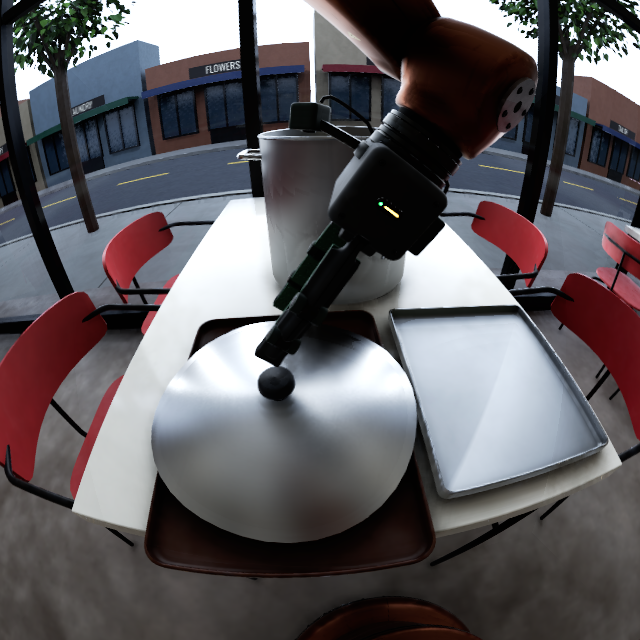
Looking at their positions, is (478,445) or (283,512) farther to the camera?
(478,445)

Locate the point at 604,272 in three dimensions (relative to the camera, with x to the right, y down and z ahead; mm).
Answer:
(1666, -278, 1290)

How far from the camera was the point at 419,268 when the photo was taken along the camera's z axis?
0.690m

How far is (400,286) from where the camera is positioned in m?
0.631

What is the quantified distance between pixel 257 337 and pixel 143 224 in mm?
941

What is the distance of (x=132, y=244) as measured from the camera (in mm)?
1009

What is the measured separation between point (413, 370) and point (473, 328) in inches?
6.44

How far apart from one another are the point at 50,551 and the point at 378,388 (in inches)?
56.15

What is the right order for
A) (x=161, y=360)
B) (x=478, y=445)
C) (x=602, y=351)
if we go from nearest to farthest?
1. (x=478, y=445)
2. (x=161, y=360)
3. (x=602, y=351)

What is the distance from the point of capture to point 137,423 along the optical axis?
0.376m

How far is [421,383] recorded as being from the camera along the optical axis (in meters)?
0.424

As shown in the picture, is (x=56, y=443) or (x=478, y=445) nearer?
(x=478, y=445)

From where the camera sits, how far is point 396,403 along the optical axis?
359mm

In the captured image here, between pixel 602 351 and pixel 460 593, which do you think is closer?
pixel 602 351

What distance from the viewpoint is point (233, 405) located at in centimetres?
34.5

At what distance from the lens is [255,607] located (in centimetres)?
65.9

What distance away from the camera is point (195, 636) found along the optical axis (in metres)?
0.552

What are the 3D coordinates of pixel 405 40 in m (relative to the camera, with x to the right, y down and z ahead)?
(0.058, -0.189, 0.147)

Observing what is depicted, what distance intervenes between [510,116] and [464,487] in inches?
14.12

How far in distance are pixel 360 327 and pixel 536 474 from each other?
1.165ft

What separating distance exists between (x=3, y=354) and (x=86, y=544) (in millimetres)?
1834

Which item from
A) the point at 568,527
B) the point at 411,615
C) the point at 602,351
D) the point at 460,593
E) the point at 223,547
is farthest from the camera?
the point at 568,527

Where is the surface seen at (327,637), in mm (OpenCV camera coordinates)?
(18, 761, 476)
